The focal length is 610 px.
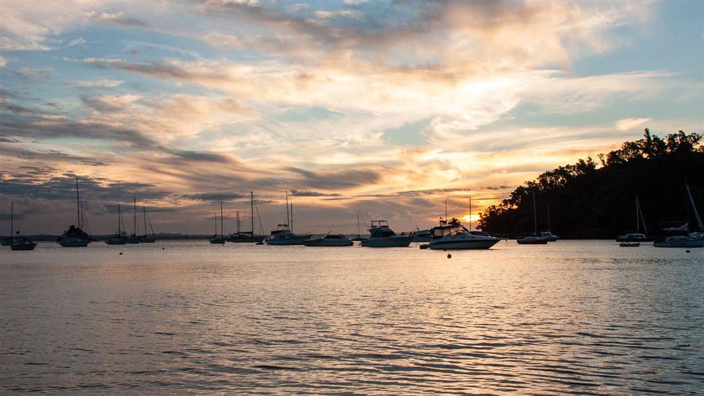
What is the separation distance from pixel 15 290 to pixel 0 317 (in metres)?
17.9

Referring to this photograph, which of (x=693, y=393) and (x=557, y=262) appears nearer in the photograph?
(x=693, y=393)

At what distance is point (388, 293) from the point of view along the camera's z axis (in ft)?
128

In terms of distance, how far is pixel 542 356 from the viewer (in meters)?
18.9

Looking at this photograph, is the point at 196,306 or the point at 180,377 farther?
the point at 196,306

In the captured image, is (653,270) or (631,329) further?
(653,270)

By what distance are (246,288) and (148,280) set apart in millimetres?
14998

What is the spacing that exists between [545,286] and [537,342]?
22409mm

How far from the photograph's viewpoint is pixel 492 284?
147ft

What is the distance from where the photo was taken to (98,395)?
15844 millimetres

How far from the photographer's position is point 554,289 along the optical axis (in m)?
39.8

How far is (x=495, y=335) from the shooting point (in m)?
22.8

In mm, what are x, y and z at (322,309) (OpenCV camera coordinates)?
(-1517, 5778, 31250)

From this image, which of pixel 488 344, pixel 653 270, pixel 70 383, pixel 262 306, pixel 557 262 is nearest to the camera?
pixel 70 383

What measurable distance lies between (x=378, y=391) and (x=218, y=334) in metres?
10.9

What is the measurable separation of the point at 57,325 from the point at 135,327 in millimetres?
3930

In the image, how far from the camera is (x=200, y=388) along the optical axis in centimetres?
1625

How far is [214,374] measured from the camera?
1777 centimetres

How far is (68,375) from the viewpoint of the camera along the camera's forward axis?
1803cm

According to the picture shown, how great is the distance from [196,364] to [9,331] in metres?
12.1

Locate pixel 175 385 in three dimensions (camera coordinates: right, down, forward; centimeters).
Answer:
(-487, 517, 1670)

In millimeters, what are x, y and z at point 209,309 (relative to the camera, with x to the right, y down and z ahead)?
(-7610, 5986, 32375)

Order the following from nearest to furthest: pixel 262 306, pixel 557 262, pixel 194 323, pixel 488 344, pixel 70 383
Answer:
pixel 70 383
pixel 488 344
pixel 194 323
pixel 262 306
pixel 557 262
